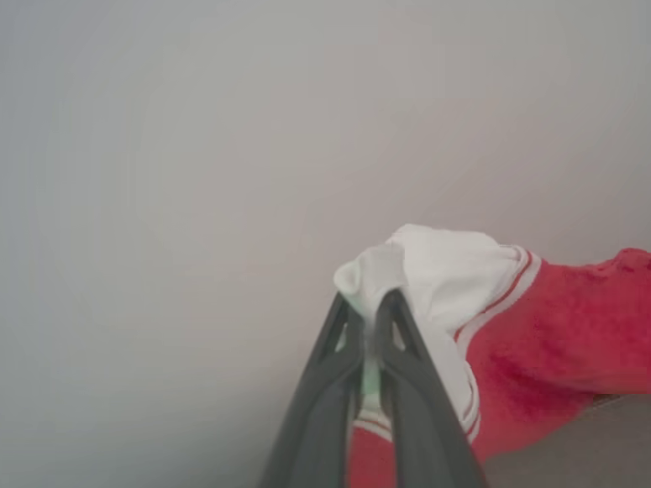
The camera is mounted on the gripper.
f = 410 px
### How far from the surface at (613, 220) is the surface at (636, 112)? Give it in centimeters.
10.8

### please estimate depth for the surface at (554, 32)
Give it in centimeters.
25.9

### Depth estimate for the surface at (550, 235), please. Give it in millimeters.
355

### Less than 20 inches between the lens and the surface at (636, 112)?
Yep

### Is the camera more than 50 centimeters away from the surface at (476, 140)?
Nope

